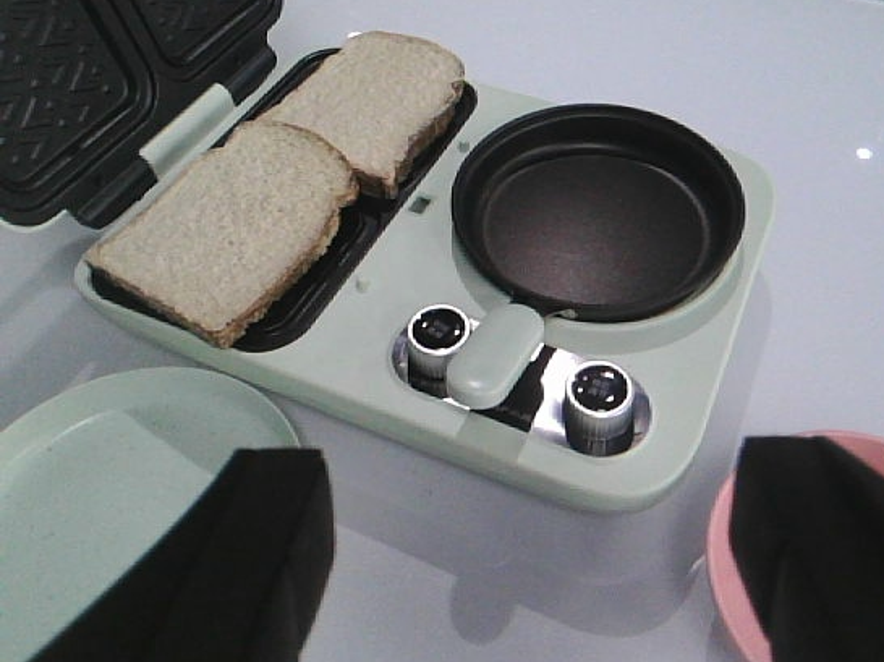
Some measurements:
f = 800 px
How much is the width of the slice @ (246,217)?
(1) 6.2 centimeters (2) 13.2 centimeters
2
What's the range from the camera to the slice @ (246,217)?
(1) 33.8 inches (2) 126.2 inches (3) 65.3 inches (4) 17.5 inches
4
